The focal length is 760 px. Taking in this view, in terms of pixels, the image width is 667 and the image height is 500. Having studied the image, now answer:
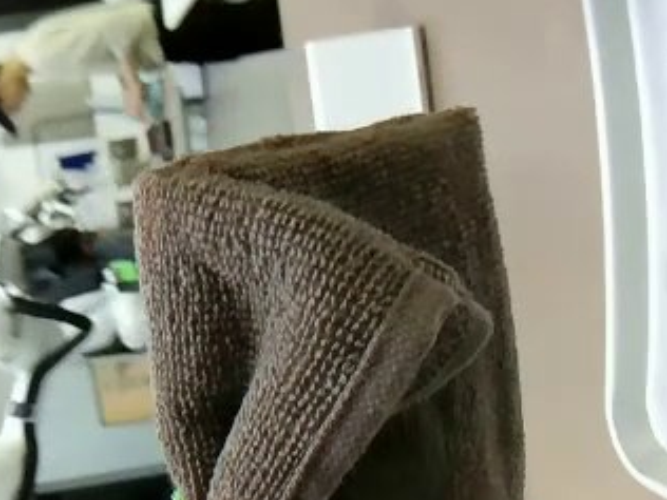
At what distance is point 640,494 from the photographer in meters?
0.497

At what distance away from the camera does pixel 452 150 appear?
14.8cm

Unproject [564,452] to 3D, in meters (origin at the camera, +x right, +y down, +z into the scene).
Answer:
(0.190, 0.158, 0.590)

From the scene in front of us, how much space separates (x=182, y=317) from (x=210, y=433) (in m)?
0.020

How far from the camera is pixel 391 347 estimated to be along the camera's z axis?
0.108m

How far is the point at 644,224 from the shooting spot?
461mm

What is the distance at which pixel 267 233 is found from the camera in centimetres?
11.6

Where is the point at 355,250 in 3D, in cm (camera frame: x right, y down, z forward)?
(0.3, 0.0, 11.0)

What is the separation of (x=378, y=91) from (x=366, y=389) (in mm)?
658

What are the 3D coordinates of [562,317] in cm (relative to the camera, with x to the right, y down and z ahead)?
(17.7, 4.9, 57.6)

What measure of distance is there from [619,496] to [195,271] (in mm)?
493

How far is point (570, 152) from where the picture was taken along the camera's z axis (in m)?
0.538

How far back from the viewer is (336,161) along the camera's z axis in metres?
0.143

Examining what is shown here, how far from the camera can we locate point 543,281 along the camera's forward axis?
23.46 inches

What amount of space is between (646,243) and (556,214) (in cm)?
11.2

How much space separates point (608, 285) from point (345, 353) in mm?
403

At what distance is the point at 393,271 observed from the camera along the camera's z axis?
0.109m
